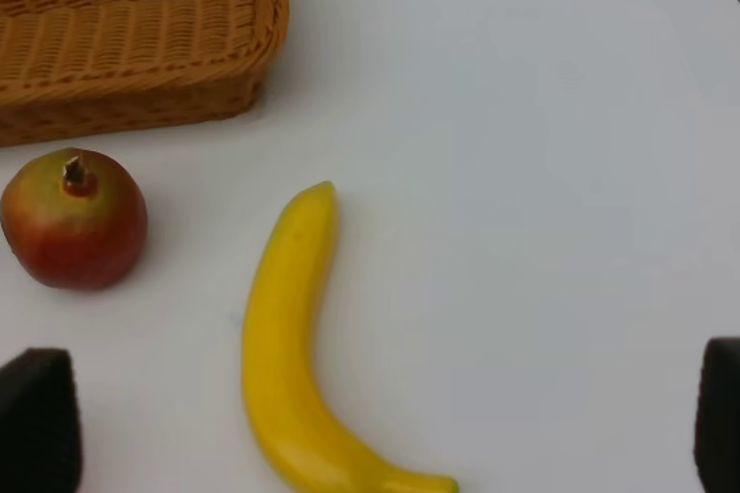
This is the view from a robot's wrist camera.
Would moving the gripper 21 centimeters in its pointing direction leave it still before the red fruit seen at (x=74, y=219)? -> Yes.
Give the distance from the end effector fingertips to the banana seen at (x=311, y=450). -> 253 millimeters.
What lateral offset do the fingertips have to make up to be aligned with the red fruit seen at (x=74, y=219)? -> 146 millimeters to the left.
